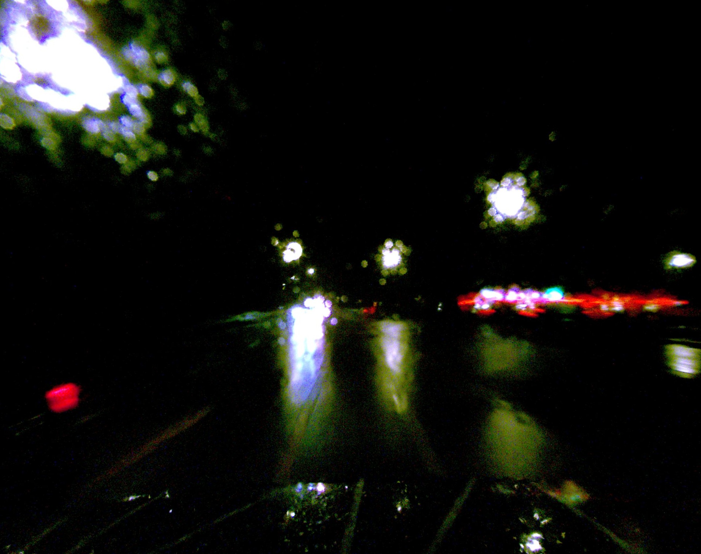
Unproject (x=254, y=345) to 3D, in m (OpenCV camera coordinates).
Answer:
(-4.49, 3.14, 15.21)

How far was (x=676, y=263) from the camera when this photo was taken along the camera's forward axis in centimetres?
1528

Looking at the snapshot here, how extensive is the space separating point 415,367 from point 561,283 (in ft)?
60.0

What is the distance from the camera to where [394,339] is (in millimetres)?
16969

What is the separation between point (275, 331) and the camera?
22.7 meters

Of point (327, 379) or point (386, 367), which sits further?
point (386, 367)

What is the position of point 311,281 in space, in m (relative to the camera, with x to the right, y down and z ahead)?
(-7.38, 0.89, 61.53)

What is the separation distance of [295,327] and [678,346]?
72.9 feet

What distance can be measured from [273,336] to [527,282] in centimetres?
1987

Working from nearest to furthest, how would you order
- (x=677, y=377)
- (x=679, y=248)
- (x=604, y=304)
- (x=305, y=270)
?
1. (x=677, y=377)
2. (x=679, y=248)
3. (x=604, y=304)
4. (x=305, y=270)

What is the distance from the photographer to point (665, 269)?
16035mm

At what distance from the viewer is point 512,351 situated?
39.3 ft

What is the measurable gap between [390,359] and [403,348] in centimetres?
295

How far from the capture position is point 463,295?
40594 millimetres

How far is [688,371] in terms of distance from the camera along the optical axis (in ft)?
25.9

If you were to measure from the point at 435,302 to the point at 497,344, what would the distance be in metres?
26.5

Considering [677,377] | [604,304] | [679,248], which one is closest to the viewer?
[677,377]

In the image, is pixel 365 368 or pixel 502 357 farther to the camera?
pixel 502 357

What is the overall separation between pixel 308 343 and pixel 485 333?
11053 millimetres

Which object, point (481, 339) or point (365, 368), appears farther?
point (481, 339)

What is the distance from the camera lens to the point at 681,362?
925cm

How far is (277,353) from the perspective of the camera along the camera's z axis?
42.1ft

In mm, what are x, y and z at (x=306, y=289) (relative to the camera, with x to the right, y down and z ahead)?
(-10172, 2929, 74292)
